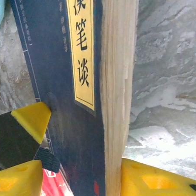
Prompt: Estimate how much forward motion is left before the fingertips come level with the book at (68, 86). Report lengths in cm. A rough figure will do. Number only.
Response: 4

